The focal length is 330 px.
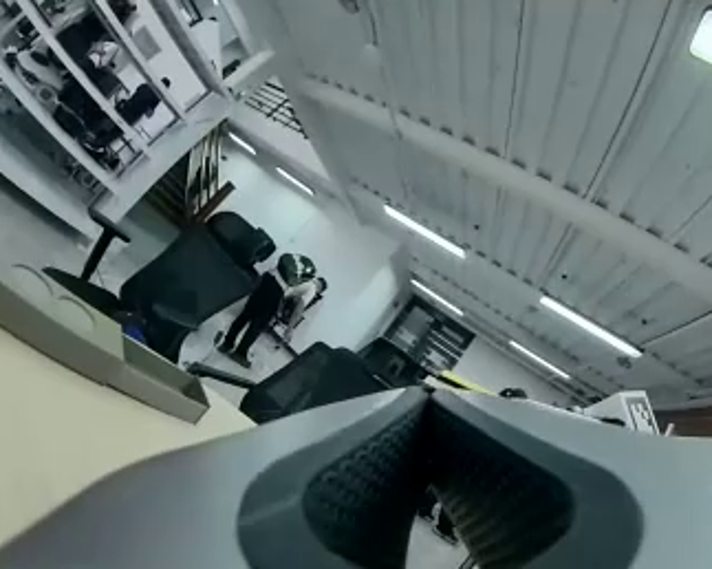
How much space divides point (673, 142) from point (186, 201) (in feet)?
23.282

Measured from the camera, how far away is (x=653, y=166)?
1.412 meters

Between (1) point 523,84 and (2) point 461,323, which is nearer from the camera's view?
(1) point 523,84

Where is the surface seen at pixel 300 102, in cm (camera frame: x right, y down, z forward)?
(-75.3, -220.8, 375.7)

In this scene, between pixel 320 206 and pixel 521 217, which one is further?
pixel 320 206

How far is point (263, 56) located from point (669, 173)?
389.7 cm

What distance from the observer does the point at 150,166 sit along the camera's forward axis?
2.927 m

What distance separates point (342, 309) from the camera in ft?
17.473

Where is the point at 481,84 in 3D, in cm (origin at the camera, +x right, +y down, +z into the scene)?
(84.5, -139.2, 193.0)

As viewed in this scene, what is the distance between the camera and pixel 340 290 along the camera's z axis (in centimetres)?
537.0

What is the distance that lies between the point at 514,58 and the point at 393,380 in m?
1.942

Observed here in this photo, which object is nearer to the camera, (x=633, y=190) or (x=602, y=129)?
(x=602, y=129)

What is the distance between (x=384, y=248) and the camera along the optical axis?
5.443 metres

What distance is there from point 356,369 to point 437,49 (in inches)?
84.28

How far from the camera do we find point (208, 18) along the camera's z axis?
6705 millimetres

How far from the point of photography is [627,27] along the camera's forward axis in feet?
3.033

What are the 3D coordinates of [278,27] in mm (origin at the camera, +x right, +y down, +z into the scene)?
(-941, -2655, 2917)

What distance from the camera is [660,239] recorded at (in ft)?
5.866

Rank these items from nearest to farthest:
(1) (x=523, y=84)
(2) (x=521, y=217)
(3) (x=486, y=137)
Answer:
1. (1) (x=523, y=84)
2. (3) (x=486, y=137)
3. (2) (x=521, y=217)

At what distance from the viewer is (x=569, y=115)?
160.8 centimetres

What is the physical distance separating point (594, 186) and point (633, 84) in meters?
0.890

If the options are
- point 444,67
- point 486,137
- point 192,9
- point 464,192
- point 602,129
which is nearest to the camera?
point 602,129

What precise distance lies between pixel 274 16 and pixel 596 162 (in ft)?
11.070
